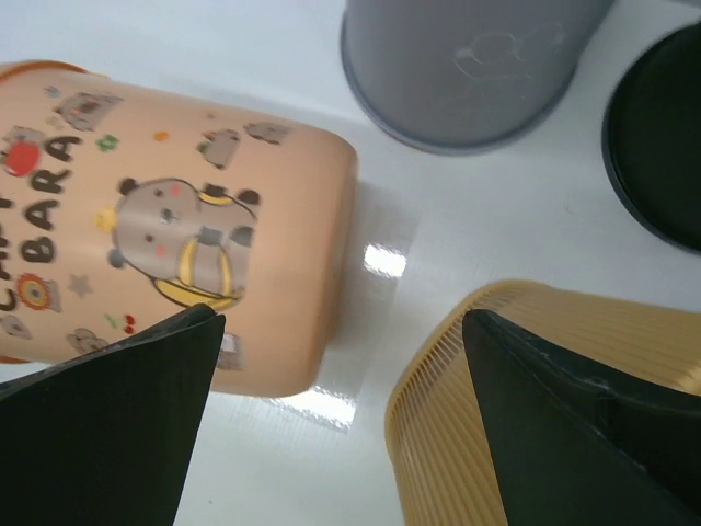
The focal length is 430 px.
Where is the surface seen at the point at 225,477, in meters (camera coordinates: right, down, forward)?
(-0.128, 0.226, 0.444)

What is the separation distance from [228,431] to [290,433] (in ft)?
0.217

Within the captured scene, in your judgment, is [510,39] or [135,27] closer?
[510,39]

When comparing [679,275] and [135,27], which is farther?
[135,27]

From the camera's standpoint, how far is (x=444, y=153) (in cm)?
44.4

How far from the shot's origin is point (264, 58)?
47.4 cm

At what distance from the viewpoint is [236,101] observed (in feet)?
1.554

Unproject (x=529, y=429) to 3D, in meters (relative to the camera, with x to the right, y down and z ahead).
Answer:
(0.041, 0.039, 0.097)

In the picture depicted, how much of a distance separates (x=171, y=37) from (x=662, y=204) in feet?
1.772

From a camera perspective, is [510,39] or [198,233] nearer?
[198,233]

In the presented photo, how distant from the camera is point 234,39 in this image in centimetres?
47.9

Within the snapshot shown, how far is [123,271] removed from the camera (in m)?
0.238

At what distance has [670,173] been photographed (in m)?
0.367

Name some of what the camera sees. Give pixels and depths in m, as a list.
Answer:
- tub [198, 218]: 0.236 m

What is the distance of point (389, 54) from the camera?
1.103 ft

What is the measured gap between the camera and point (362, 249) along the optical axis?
449mm

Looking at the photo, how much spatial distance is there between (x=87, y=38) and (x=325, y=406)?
49.9 centimetres

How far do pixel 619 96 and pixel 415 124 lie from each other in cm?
21.1
